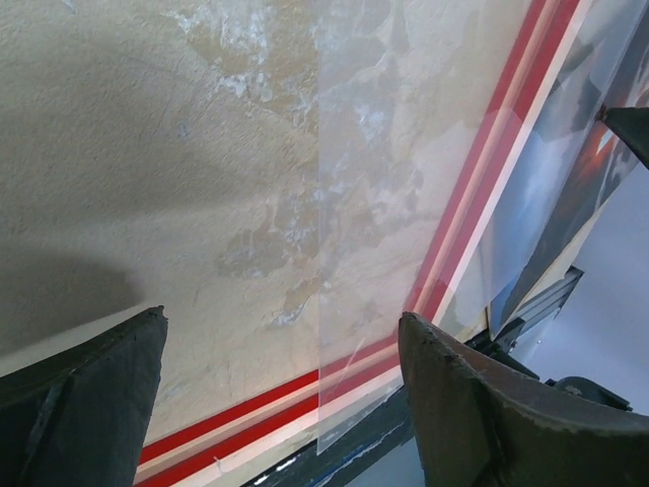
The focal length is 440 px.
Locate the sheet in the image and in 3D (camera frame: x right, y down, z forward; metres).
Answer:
(376, 203), at (0.026, -0.020, 0.221)

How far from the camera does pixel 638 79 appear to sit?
0.401m

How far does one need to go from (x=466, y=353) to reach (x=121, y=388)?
0.279 ft

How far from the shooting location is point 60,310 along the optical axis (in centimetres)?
13.2

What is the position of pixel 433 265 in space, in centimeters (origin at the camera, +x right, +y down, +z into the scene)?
(7.1, 1.4, 29.0)

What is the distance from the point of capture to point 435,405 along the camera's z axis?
10.7cm

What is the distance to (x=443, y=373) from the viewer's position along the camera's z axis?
0.102m

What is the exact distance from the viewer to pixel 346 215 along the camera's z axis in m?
0.209

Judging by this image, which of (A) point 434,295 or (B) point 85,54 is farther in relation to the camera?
(A) point 434,295

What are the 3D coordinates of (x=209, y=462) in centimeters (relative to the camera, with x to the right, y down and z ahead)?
(-5.5, 10.5, 20.5)

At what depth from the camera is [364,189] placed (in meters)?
0.209

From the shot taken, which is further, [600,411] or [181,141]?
[181,141]

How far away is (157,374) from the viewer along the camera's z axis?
0.442 ft

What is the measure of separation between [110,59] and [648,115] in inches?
16.80

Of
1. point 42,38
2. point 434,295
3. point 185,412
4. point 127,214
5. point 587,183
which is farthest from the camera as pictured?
point 587,183

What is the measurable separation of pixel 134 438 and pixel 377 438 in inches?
14.05

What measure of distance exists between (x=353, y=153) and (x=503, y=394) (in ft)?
0.427

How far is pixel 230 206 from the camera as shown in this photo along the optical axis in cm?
15.9
